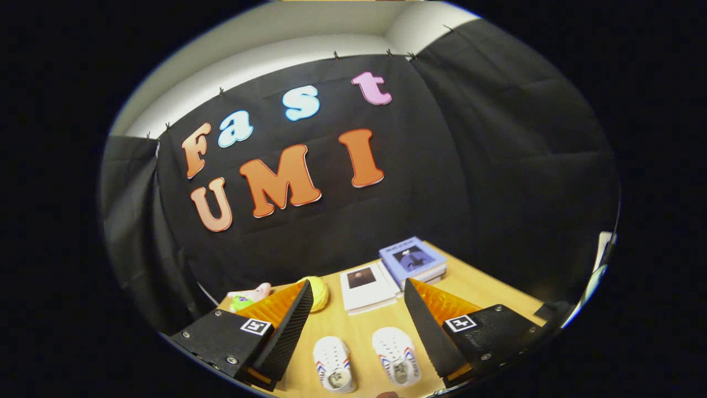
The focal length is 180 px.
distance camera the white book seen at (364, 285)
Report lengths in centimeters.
Close to 55.4 cm.
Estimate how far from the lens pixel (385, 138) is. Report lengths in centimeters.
Pixel (385, 138) sits about 84.3 cm away.
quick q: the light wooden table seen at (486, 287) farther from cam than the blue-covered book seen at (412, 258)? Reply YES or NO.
NO
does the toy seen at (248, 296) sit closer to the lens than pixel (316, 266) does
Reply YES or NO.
YES
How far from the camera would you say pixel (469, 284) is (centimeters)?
Looks like 41.1 cm.
